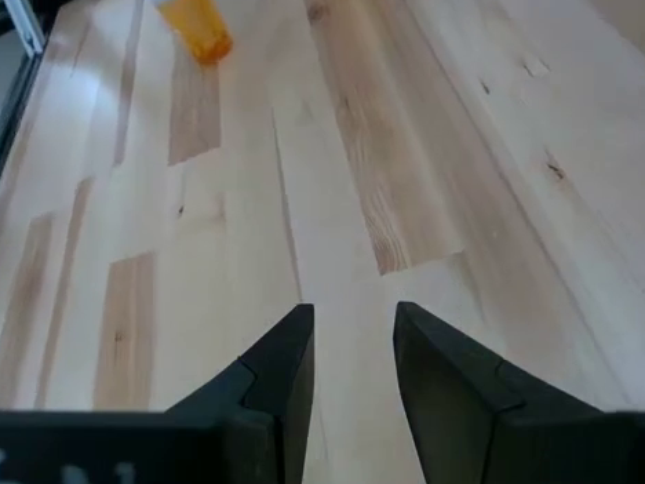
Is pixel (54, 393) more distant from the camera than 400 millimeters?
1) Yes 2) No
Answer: 2
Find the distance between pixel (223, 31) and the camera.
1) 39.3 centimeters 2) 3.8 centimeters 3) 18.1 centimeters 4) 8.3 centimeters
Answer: 1
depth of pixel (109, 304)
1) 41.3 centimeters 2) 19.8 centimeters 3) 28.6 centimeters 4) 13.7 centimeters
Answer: 3
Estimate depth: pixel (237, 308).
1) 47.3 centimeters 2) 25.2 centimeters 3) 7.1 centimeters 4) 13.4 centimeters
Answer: 2
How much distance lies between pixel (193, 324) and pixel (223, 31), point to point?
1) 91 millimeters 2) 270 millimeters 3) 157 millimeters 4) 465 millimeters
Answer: 2
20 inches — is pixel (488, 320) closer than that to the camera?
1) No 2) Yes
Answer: 2
